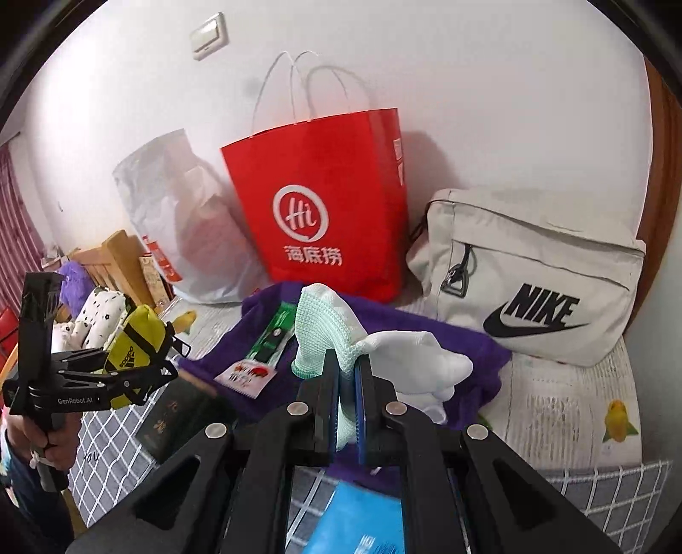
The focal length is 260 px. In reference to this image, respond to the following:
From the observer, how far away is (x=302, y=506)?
19.6 cm

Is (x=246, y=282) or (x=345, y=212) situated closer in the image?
(x=345, y=212)

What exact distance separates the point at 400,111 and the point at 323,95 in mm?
123

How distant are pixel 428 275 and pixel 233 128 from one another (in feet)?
1.439

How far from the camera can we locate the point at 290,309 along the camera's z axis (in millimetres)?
407

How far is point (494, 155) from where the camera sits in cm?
30.8

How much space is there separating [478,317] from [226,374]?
1.062ft

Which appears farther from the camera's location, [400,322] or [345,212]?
[400,322]

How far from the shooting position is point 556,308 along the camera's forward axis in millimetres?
230

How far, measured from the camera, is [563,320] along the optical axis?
228 millimetres

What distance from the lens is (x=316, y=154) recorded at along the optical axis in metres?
0.271

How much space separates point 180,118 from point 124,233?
56.1 cm

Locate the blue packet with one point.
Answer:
[362,524]

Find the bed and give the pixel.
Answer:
[571, 409]

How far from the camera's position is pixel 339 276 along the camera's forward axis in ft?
1.255

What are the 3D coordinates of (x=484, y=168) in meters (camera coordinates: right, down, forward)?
(0.209, -0.185, 0.327)

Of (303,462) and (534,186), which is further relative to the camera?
(534,186)

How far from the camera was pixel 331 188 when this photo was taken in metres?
0.294

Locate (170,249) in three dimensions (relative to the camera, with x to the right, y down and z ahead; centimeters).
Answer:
(-28.6, -6.6, 35.4)
